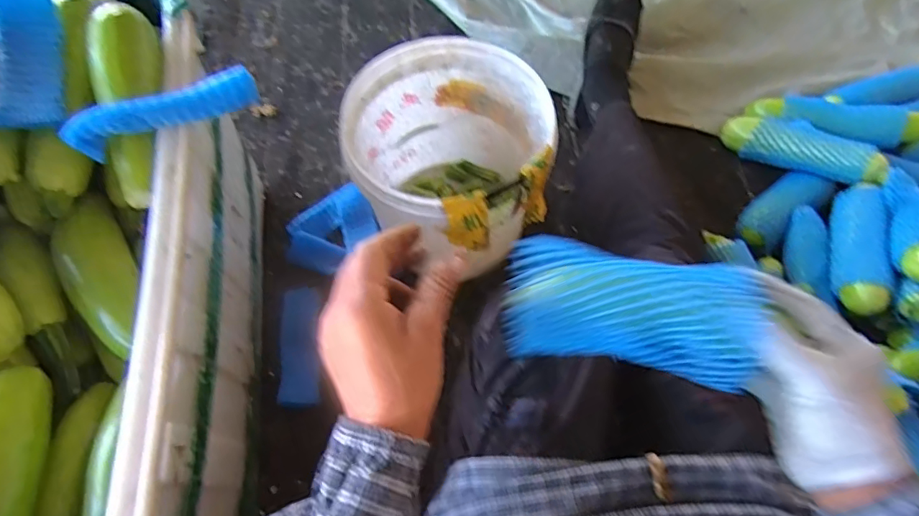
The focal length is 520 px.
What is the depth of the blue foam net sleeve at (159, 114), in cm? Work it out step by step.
Edge pixels: (66, 143), (252, 75)
Physical span ≈ 18.5 cm
Span in pixels = √((252 - 66)² + (143 - 75)²) = 198 px
Distance = focal length · physical span / span in pixels = 520 · 18.5 / 198 = 48.6 cm
